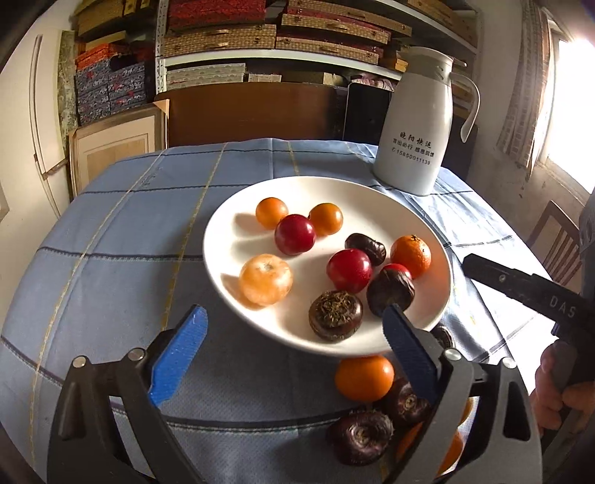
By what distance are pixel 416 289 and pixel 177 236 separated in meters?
0.276

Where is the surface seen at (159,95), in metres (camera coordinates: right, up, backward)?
(-0.656, 0.728, -0.792)

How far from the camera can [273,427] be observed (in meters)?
0.119

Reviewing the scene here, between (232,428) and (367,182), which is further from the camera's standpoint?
(367,182)

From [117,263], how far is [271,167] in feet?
1.043

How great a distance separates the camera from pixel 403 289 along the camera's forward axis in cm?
16.6

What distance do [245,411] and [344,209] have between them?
271 millimetres

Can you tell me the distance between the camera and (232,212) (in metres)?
0.252

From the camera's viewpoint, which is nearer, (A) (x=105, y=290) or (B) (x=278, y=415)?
(B) (x=278, y=415)

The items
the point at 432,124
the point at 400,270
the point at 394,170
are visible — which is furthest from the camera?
the point at 394,170

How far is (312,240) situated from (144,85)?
49.91 inches

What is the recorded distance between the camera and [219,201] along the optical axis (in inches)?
12.53

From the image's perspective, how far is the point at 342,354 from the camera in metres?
0.129

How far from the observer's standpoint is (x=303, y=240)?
219 millimetres

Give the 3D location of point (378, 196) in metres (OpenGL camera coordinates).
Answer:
(0.121, 0.070, -0.305)

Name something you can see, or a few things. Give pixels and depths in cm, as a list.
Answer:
- white plate (238,227): 24.9 cm
- dark round fruit (335,315): 15.5 cm

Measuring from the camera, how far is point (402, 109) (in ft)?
1.080

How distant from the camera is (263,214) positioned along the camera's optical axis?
24.8 cm
